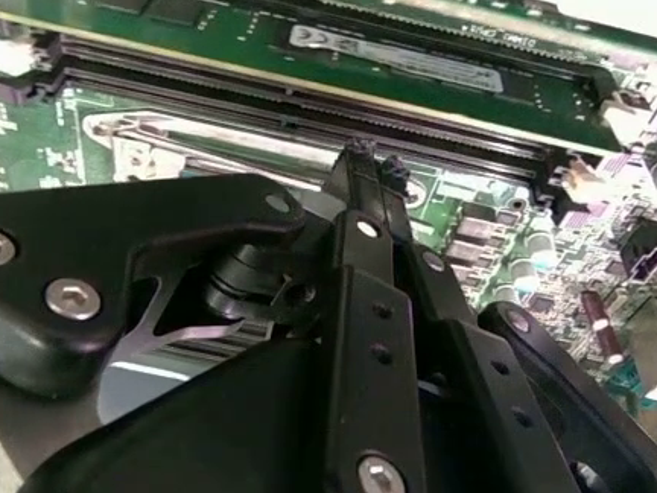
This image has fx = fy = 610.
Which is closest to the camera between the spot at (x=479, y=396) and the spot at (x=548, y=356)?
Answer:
The spot at (x=479, y=396)
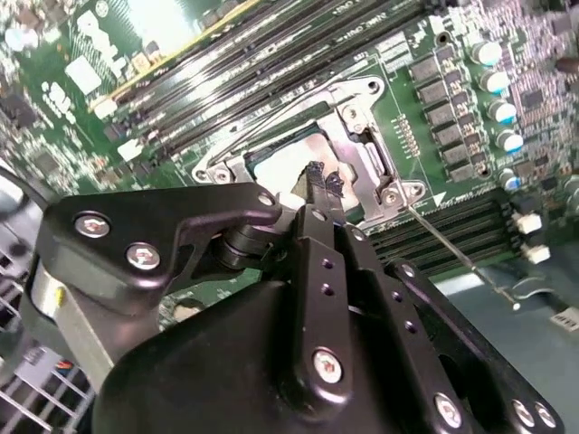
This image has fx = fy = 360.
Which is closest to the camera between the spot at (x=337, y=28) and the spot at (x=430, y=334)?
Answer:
The spot at (x=430, y=334)
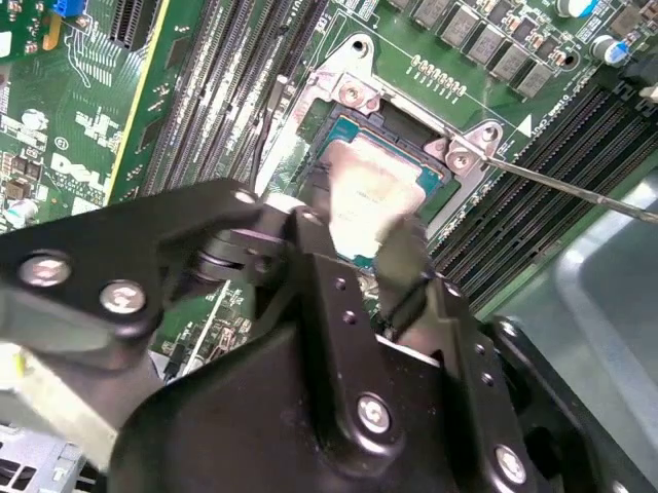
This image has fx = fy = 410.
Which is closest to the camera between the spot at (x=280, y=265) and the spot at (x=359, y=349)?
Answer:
The spot at (x=359, y=349)
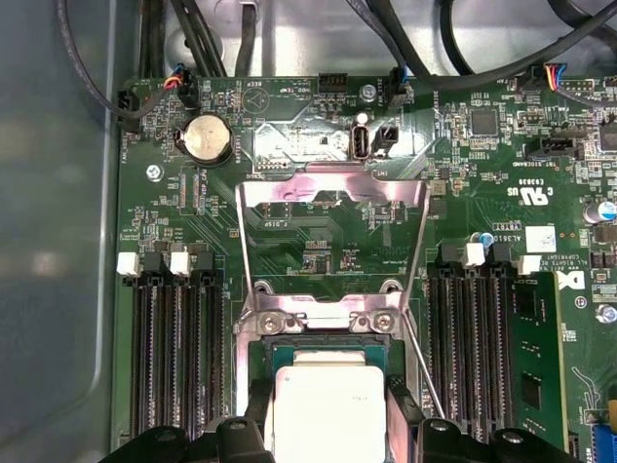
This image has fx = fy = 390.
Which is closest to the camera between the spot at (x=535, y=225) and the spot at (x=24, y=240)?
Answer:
The spot at (x=24, y=240)
